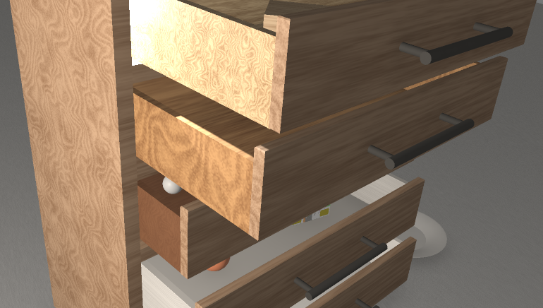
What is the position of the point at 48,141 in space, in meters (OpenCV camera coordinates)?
(-0.265, -0.015, 0.674)

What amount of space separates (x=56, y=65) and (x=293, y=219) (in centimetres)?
30.5

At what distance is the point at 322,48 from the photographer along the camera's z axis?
1.345ft

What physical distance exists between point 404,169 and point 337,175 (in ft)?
2.716

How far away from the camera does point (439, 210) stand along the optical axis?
1.161 metres

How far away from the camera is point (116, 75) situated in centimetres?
51.2

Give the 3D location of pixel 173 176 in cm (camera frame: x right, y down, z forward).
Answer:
(-9.4, 2.2, 54.4)

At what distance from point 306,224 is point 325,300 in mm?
145

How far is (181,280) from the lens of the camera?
2.396 ft

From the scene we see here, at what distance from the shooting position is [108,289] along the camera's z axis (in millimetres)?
672

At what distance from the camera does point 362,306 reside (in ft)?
2.638

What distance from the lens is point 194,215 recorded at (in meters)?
0.549

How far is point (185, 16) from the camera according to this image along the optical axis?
0.458 metres

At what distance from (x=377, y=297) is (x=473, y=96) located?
0.358 m

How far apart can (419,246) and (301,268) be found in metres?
0.429

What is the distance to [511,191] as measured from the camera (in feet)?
4.120

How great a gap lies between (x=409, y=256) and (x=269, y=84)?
574 mm

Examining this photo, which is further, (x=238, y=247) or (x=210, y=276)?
(x=210, y=276)

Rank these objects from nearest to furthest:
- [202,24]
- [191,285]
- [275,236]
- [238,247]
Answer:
[202,24] → [238,247] → [191,285] → [275,236]

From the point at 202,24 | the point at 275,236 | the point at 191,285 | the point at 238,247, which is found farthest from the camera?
the point at 275,236

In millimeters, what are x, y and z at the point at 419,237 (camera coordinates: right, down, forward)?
(282, 159, 1064)

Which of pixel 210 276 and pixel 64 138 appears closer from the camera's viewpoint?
pixel 64 138

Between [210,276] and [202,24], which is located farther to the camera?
[210,276]
